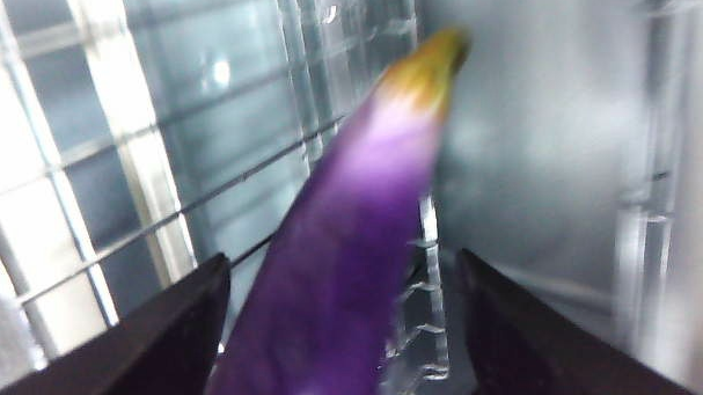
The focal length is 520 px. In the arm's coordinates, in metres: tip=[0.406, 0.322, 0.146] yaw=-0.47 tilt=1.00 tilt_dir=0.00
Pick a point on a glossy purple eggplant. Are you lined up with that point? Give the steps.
Glossy purple eggplant: pixel (302, 356)
Where the gripper would land, going straight down: (312, 263)
Offset right in the picture: about -0.005 m
Offset up in the picture: about -0.021 m
Picture right, in the arm's axes = (cos(yaw), sin(yaw)) = (cos(-0.47), sin(-0.47)) = (0.892, -0.453)
Picture up, in the arm's axes = (-sin(yaw), cos(yaw)) = (0.453, 0.892)
Move = offset right * picture right + offset up * picture up = -0.005 * (0.892, -0.453) + (-0.021) * (0.453, 0.892) = (-0.014, -0.016) m
Goal = tip + move = (0.406, 0.322) + (-0.014, -0.016) = (0.392, 0.306) m
Distance to move = sqrt((-0.014)^2 + (-0.016)^2) = 0.021 m
Lined up (within 0.02 m)? 0.021 >= 0.02, so no
